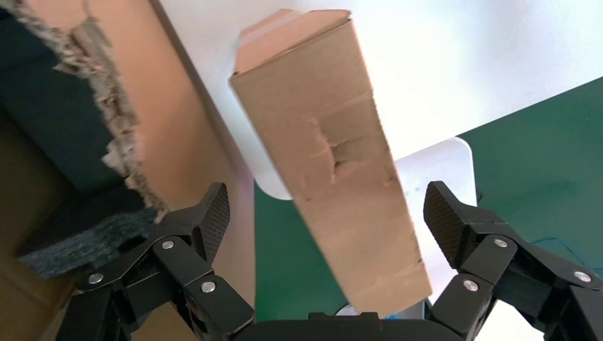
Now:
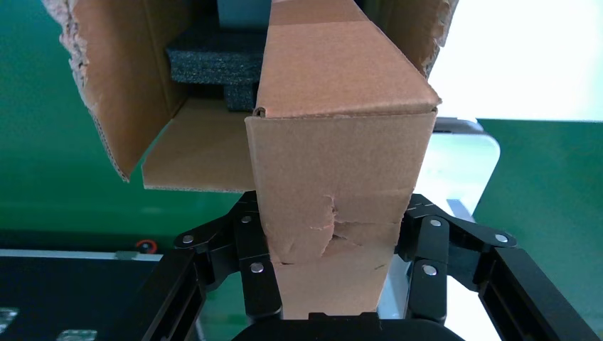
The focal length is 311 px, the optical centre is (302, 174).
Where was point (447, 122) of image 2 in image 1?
hidden
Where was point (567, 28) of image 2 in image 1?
[409, 49]
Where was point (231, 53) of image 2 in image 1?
[72, 231]
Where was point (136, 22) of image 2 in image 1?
out of view
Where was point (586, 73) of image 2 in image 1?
[460, 78]
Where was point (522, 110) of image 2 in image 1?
[418, 138]
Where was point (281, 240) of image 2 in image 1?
moved
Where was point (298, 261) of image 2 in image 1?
moved
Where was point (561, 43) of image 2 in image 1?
[413, 65]
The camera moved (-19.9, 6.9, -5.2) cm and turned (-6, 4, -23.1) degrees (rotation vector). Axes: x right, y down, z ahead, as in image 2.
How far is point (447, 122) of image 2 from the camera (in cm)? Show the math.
Match in image 1: hidden, so can't triangulate
Depth ≈ 97.5 cm
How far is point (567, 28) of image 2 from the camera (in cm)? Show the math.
Match in image 1: (409, 49)
Lens distortion: small
With the camera's turn undone = (409, 49) rotated by (6, -4, 23.1) degrees = (437, 64)
Disparity in x = 437 - 567 = -130 px
Pixels from centre = 437 - 302 = 135 px
Depth = (focal length × move right - pixels from centre × move ahead) / disparity = (311 × (-19.9) - 135 × (-5.2)) / (-130) = (-6188.9 - (-702)) / (-130) = -5486.9 / (-130) = 42.2 cm
